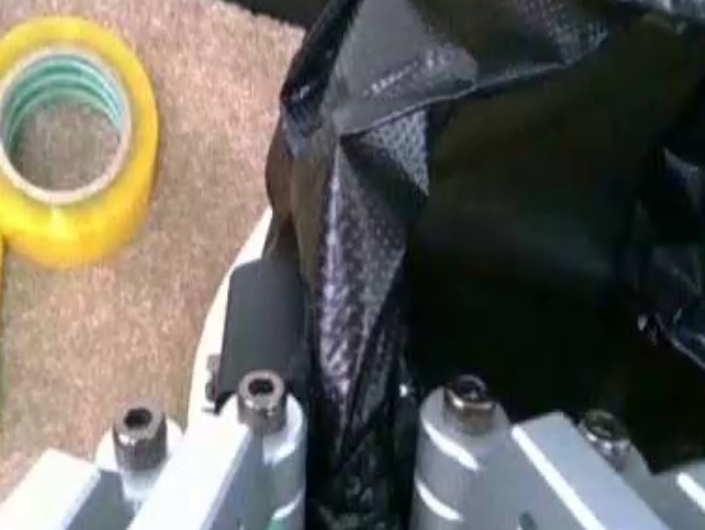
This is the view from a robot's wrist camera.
In this image, the depth of the spot at pixel <373, 372> is roughly 98 millimetres.
Looking through the camera, the spot at pixel <66, 299> is about 375 millimetres away.
The distance from the camera to the spot at pixel <511, 512> is 80 millimetres.
Depth-wise, the spot at pixel <150, 318> exceeds the spot at pixel <478, 478> by 303 millimetres.
The distance between the lens and the spot at pixel <84, 230> is 363 millimetres.
The spot at pixel <66, 299> and the spot at pixel <373, 372> are 335 millimetres apart.
Seen from the camera, the spot at pixel <27, 202> lies at a depth of 351 millimetres.
